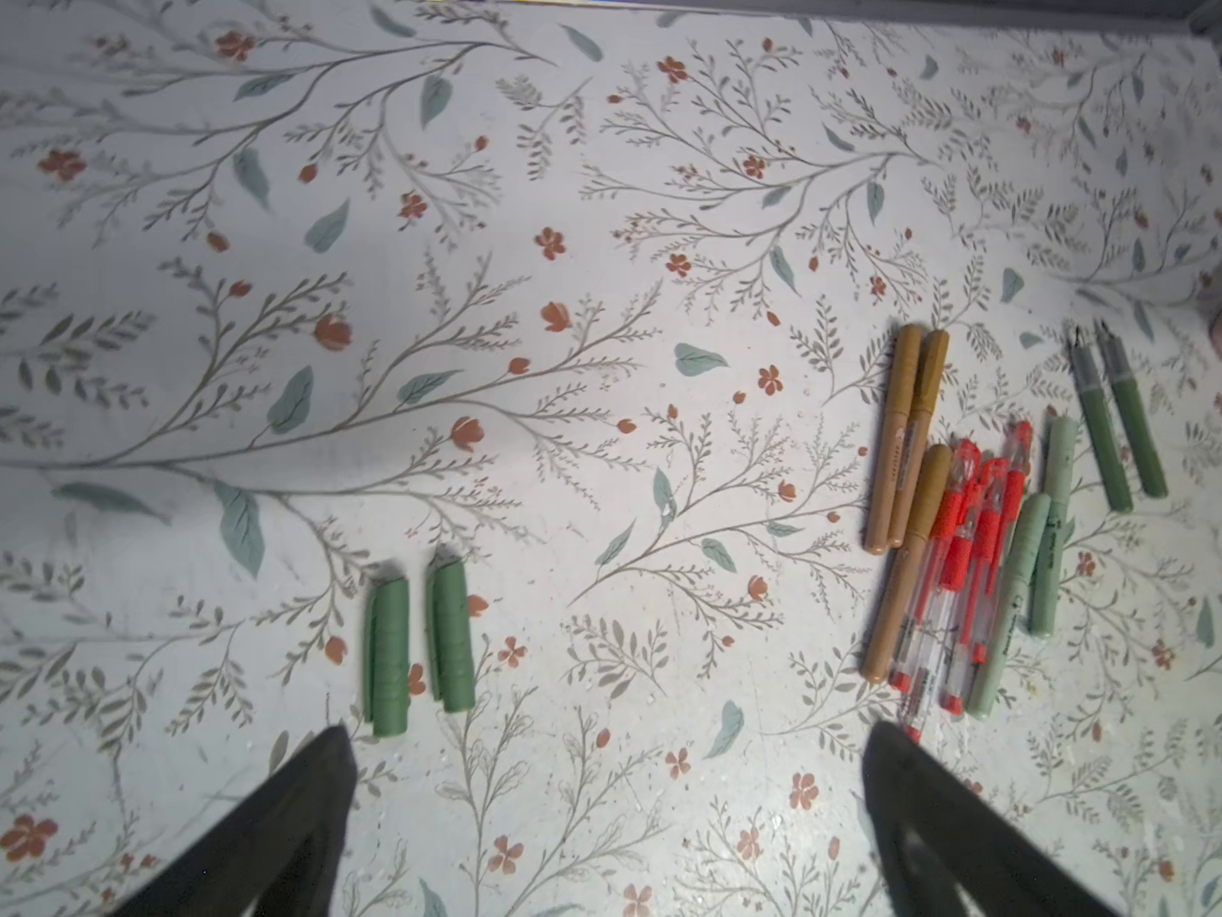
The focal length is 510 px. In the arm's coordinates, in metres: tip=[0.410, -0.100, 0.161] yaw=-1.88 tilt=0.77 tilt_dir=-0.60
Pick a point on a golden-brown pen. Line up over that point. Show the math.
Golden-brown pen: pixel (907, 345)
Where the gripper would land: (517, 663)
Gap right in the image: about 0.226 m
Gap up in the image: about 0.164 m
Image right, in the arm's axes = (cos(yaw), sin(yaw)) = (cos(-1.88), sin(-1.88)) = (-0.304, -0.953)
Image up, in the arm's axes = (-sin(yaw), cos(yaw)) = (0.953, -0.304)
Move = gap right * image right + gap up * image up = 0.226 * (-0.304, -0.953) + 0.164 * (0.953, -0.304) = (0.088, -0.265) m
New position = tip + move = (0.410, -0.100) + (0.088, -0.265) = (0.498, -0.365) m
Distance to move = sqrt(0.088^2 + (-0.265)^2) = 0.279 m
Lined up already (within 0.02 m)? 0.279 >= 0.02, so no
